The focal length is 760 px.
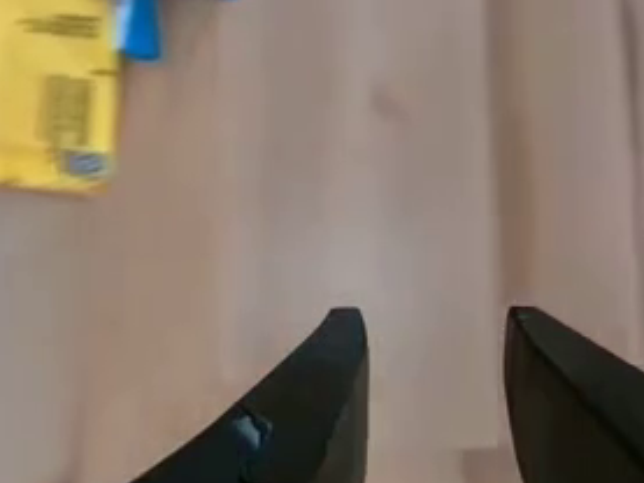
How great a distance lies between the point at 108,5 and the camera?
24.1 cm

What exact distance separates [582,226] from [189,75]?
0.14 metres

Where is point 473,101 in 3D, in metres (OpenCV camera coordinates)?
(0.049, -0.045, 0.239)

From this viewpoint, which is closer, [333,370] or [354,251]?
[333,370]

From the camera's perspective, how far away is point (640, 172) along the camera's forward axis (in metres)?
0.23

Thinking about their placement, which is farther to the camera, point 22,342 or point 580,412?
point 22,342

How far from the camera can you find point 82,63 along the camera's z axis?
245 millimetres

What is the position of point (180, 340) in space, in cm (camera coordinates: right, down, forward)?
(-4.4, 3.1, 24.3)

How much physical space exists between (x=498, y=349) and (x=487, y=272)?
2.4 centimetres

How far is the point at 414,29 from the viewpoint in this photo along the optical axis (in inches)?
9.59

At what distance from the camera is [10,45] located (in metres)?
0.24

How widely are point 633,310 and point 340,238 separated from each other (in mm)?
93

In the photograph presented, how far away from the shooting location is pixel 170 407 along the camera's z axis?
0.24 metres

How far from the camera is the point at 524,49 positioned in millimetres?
238

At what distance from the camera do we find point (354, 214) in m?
0.24

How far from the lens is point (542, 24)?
0.24 m

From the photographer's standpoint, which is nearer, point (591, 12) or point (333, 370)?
point (333, 370)

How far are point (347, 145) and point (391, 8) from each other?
0.05m

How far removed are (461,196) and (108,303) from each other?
0.383 ft

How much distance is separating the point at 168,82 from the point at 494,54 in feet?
0.35

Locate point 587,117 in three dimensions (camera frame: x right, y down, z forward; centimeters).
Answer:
(8.4, -3.9, 23.3)
